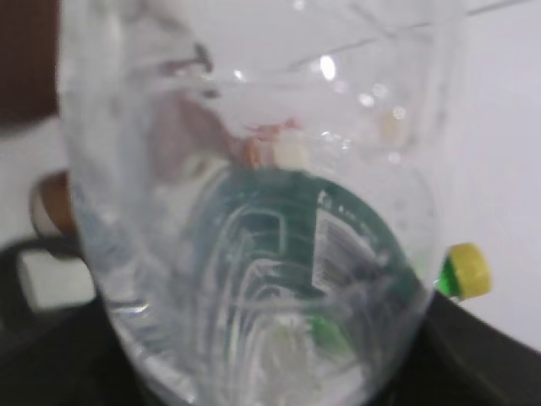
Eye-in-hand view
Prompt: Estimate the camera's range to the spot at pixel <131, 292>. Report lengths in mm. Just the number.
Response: 89

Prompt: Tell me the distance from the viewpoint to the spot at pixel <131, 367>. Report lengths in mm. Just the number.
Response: 83

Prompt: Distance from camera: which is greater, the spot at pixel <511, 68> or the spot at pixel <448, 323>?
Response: spot at pixel <511, 68>

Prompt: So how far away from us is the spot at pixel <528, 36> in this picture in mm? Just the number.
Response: 447

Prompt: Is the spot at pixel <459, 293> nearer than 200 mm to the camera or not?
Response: No

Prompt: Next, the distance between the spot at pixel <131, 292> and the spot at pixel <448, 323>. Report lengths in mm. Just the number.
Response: 64

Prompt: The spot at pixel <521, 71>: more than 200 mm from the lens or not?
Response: Yes

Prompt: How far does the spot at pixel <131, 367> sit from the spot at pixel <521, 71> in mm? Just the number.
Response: 495

